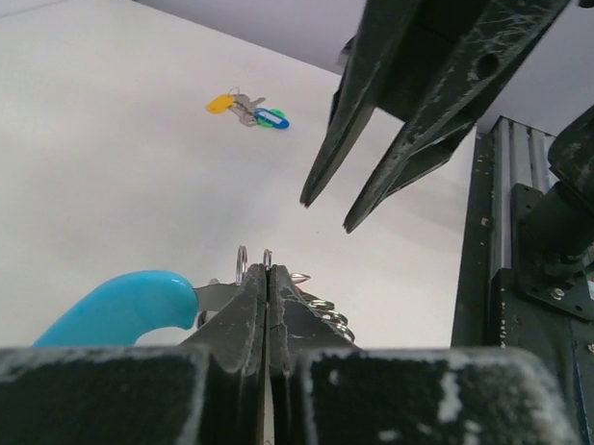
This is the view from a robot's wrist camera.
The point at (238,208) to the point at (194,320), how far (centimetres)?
24.0cm.

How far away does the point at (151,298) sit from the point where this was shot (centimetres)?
15.3cm.

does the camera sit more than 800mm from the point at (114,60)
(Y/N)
N.

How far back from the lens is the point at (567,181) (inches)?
15.4in.

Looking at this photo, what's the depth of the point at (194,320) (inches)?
6.6in.

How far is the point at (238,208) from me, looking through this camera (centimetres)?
40.0cm.

